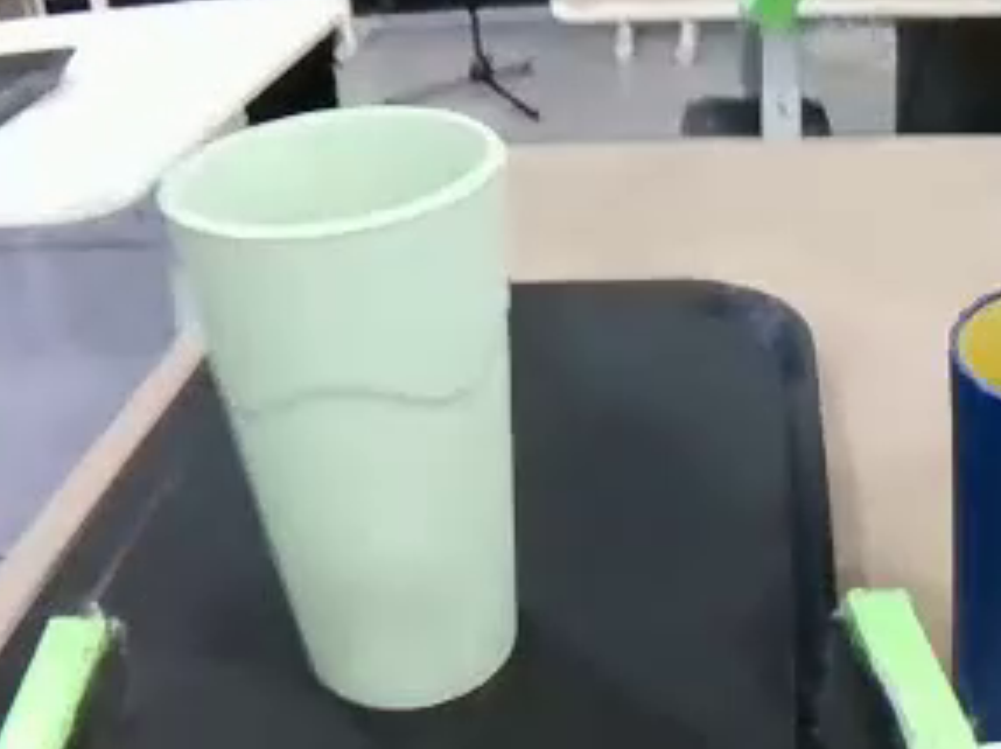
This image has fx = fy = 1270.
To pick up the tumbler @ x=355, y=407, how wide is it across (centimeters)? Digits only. 7.4
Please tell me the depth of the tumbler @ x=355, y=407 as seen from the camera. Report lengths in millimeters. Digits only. 306
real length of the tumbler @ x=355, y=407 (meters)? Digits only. 0.171
